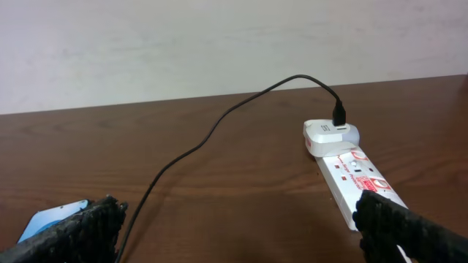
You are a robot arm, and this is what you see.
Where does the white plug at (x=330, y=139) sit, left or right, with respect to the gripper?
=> Right.
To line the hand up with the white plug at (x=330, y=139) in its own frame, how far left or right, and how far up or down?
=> Right 13.2 centimetres / down 7.2 centimetres.
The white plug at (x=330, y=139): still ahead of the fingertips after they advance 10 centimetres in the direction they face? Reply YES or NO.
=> YES.
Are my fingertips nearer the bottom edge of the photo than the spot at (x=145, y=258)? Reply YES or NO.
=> NO.
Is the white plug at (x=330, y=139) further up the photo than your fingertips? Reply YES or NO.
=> YES.
